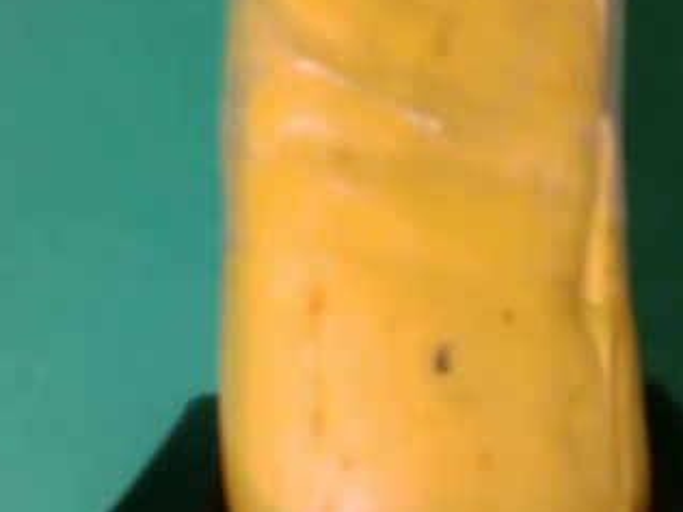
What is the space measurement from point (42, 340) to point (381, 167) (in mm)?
103

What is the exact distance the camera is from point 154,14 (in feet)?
0.60

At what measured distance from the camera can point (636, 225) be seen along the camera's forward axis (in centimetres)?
18.1

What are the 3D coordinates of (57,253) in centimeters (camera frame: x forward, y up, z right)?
(18.8, 0.0, -4.0)

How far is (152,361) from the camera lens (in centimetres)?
19.0

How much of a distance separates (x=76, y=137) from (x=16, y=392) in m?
0.04

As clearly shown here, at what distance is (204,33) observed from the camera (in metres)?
0.18

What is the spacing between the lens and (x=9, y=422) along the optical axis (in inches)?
7.57

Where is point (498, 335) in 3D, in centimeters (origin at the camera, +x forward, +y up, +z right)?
(9.7, -0.6, 1.1)

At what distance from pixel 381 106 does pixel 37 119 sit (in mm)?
97

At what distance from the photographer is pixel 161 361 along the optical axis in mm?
190

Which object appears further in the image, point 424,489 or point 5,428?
point 5,428

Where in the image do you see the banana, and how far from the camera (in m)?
(424, 180), 0.099 m

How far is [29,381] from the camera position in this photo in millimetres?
191

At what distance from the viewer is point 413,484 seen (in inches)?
3.68

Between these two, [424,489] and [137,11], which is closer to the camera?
[424,489]

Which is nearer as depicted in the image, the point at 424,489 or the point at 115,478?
the point at 424,489

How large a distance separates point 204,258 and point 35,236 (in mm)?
24
